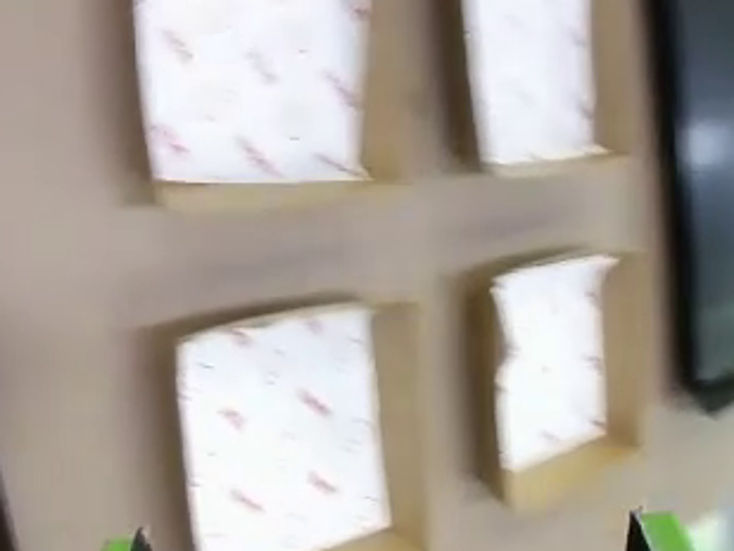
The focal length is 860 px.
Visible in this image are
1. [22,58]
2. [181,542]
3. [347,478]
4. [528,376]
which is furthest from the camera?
[528,376]

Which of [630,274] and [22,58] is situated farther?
[630,274]

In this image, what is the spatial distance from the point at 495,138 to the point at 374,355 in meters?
0.147

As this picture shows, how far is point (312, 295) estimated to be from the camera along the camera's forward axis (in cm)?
43.2

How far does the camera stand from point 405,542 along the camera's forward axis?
45.8 centimetres

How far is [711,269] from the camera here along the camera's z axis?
639mm

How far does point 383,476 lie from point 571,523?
6.87 inches

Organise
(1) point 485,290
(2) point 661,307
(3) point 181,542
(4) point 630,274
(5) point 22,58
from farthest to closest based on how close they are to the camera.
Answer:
(2) point 661,307 → (4) point 630,274 → (1) point 485,290 → (3) point 181,542 → (5) point 22,58

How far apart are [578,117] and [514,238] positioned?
9.8 cm

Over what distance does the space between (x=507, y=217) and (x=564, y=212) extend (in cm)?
5.2

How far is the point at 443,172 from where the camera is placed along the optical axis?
0.477 m

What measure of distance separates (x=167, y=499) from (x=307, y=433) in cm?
8.2

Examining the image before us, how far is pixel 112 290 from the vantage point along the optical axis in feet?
1.216

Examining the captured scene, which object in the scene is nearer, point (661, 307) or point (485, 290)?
point (485, 290)

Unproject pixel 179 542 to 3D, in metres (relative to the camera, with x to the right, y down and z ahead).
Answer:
(-0.091, 0.129, 0.396)

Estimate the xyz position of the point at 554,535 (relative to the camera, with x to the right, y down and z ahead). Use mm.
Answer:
(126, 177, 555)

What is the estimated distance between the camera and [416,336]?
1.460 feet

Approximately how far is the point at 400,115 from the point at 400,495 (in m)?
0.206

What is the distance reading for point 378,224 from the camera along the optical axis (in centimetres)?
45.4

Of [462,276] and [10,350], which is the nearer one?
[10,350]

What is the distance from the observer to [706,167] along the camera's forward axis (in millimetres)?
629

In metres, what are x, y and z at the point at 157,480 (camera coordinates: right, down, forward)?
(-0.099, 0.096, 0.388)

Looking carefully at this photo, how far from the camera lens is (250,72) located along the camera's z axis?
1.327 feet
